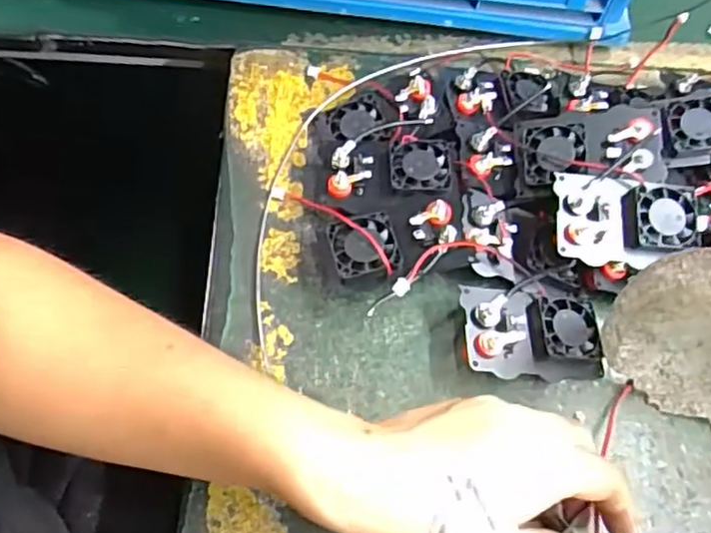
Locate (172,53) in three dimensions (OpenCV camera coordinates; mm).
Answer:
(-148, -172, 534)

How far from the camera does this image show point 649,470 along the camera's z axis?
1.279ft

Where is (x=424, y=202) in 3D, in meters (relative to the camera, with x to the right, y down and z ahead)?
(0.045, -0.041, 0.426)

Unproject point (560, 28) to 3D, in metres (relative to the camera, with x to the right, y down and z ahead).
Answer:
(0.163, -0.189, 0.529)

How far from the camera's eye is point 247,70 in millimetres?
510

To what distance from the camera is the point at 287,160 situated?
0.476 metres

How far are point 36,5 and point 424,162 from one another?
354 millimetres

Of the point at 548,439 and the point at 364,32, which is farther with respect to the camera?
the point at 364,32

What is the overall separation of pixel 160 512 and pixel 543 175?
33.1cm

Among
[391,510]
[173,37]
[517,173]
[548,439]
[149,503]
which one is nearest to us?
[391,510]

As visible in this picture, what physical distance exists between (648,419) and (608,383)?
0.030 metres

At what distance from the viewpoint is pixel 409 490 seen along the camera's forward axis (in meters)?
0.276

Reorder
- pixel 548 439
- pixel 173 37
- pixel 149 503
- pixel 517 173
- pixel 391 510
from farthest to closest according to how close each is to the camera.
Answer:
pixel 173 37 → pixel 517 173 → pixel 149 503 → pixel 548 439 → pixel 391 510

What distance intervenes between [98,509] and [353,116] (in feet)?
1.012

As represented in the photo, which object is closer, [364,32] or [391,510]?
[391,510]

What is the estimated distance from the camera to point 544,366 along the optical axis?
40.2 centimetres

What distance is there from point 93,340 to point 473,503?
7.02 inches

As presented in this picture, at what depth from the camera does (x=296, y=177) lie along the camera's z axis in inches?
18.49

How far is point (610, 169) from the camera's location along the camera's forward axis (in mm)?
420

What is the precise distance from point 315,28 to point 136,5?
14.8cm

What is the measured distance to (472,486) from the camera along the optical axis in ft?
0.916

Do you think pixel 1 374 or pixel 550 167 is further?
pixel 550 167

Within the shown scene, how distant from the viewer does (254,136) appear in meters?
0.483
